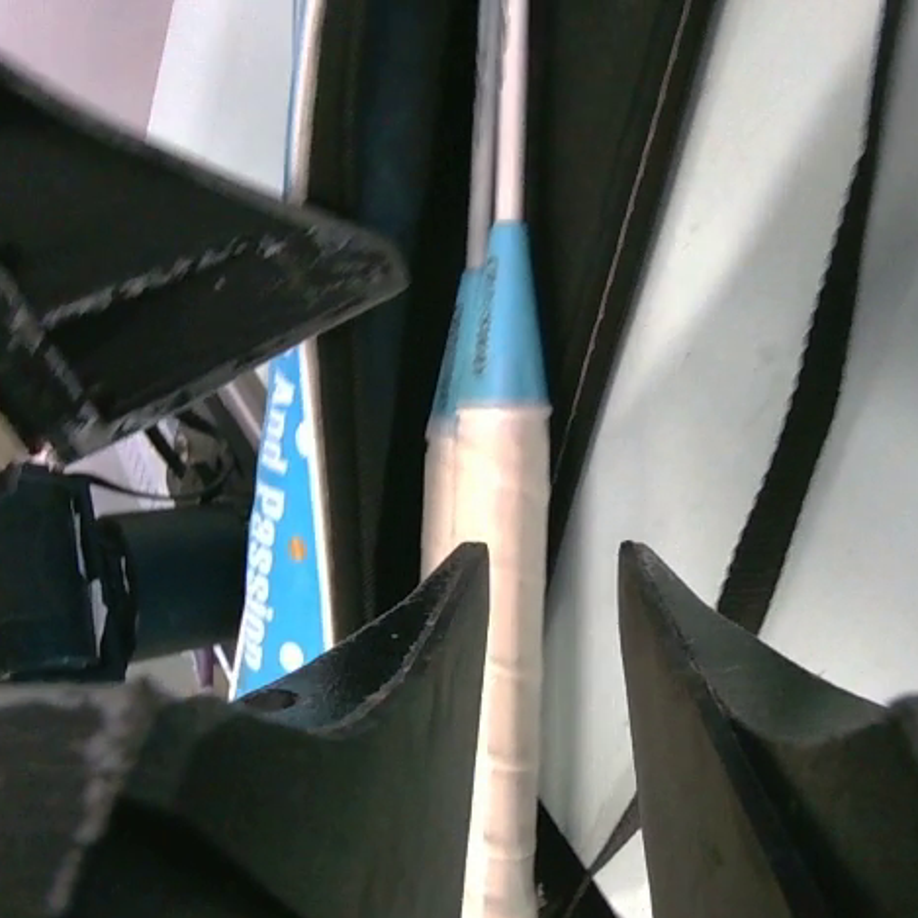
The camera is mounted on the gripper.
the white tube at x=504, y=441 from gripper fingertips:
2.1 inches
